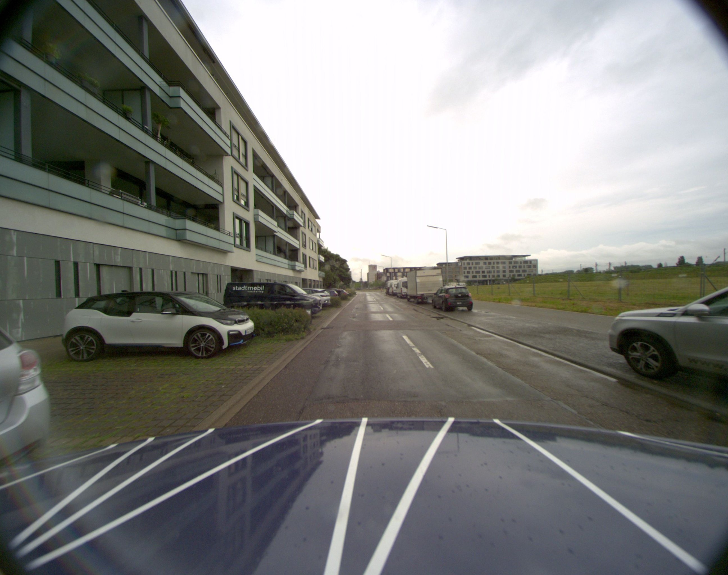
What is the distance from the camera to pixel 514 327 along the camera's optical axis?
9.16 metres

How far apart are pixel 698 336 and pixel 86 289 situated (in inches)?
612

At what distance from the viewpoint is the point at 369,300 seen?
1102 inches

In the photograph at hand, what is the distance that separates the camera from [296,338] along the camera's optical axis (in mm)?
8256

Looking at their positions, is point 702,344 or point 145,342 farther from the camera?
point 145,342

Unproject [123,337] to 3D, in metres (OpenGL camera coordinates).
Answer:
(-5.35, -1.04, -5.66)

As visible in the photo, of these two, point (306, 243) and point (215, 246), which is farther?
point (306, 243)

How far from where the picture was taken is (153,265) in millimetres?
12111

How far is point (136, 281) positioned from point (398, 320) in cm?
1177

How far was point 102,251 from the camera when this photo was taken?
9.79m

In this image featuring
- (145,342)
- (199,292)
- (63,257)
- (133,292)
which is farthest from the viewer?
(199,292)

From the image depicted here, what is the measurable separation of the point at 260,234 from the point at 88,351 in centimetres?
2461

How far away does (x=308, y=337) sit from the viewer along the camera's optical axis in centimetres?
897

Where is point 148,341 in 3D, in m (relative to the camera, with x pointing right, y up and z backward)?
(-4.85, -1.14, -5.70)

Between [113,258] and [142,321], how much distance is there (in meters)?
7.07

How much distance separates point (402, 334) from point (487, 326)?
11.8ft

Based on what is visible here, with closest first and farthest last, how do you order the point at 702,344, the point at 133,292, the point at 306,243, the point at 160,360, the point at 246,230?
the point at 702,344 → the point at 160,360 → the point at 133,292 → the point at 246,230 → the point at 306,243

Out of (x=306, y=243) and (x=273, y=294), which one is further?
(x=306, y=243)

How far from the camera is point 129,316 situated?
5.80m

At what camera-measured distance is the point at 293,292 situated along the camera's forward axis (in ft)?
42.8

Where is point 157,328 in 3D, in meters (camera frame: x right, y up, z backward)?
(-4.65, -0.86, -5.73)

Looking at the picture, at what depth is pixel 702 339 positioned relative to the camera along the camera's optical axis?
3.33 meters

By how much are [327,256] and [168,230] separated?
2586 inches
